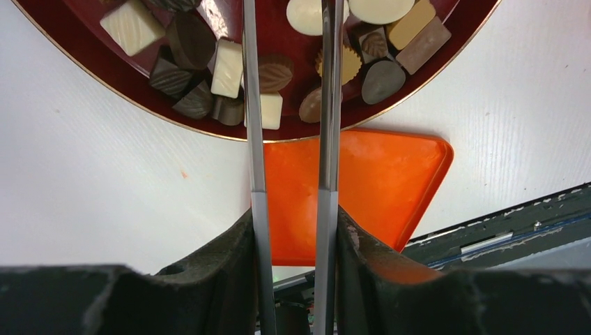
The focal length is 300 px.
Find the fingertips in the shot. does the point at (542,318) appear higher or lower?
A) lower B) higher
A
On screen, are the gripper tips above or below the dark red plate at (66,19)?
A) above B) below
B
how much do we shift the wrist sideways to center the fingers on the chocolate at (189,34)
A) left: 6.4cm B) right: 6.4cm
A
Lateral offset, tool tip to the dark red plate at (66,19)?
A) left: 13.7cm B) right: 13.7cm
A
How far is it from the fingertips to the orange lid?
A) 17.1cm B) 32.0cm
A
